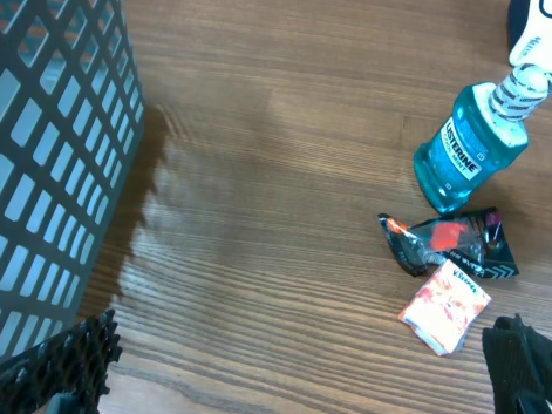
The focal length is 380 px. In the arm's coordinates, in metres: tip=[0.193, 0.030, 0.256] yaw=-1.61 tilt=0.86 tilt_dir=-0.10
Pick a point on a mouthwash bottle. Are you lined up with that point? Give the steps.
Mouthwash bottle: pixel (479, 140)
Spot straight below the gripper: (277, 358)
Offset right in the picture: about 0.161 m
Offset up in the picture: about 0.167 m
Picture right, in the arm's axes = (cos(yaw), sin(yaw)) = (cos(-1.61), sin(-1.61)) = (-0.039, -0.999)
Picture up, in the arm's axes = (-sin(yaw), cos(yaw)) = (0.999, -0.039)
Move = offset right * picture right + offset up * picture up = 0.161 * (-0.039, -0.999) + 0.167 * (0.999, -0.039) = (0.161, -0.167) m
Goal = tip + move = (0.193, 0.030) + (0.161, -0.167) = (0.354, -0.137) m
Distance to move = sqrt(0.161^2 + (-0.167)^2) = 0.232 m
Lined up (within 0.02 m)? 0.232 >= 0.02, so no
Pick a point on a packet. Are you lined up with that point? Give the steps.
Packet: pixel (451, 300)
Spot straight below the gripper: (277, 358)
Offset right in the picture: about 0.157 m
Offset up in the picture: about 0.049 m
Picture right, in the arm's axes = (cos(yaw), sin(yaw)) = (cos(-1.61), sin(-1.61)) = (-0.039, -0.999)
Picture up, in the arm's axes = (-sin(yaw), cos(yaw)) = (0.999, -0.039)
Move = offset right * picture right + offset up * picture up = 0.157 * (-0.039, -0.999) + 0.049 * (0.999, -0.039) = (0.043, -0.159) m
Goal = tip + move = (0.193, 0.030) + (0.043, -0.159) = (0.236, -0.129) m
Distance to move = sqrt(0.043^2 + (-0.159)^2) = 0.165 m
Lined up (within 0.02 m)? 0.165 >= 0.02, so no
